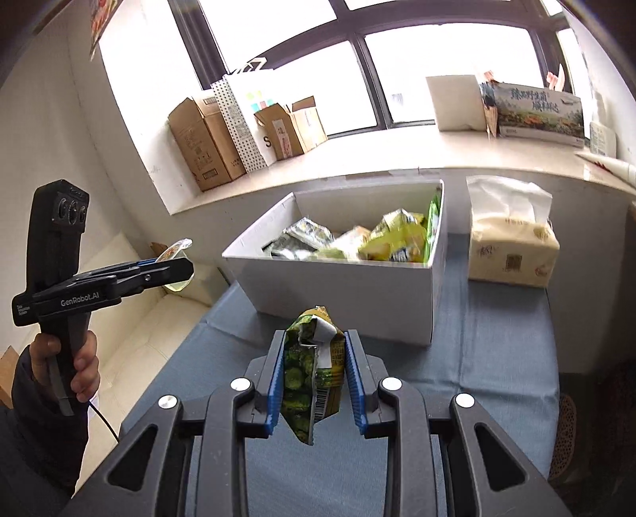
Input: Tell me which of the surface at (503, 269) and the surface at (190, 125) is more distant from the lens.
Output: That's the surface at (190, 125).
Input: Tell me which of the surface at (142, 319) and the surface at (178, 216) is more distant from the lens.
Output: That's the surface at (142, 319).
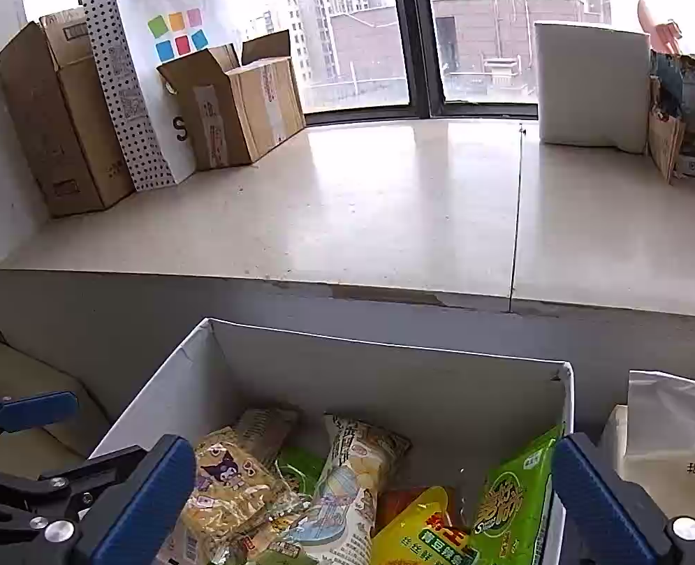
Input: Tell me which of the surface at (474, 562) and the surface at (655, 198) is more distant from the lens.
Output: That's the surface at (655, 198).
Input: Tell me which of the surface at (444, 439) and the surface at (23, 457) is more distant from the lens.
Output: That's the surface at (23, 457).
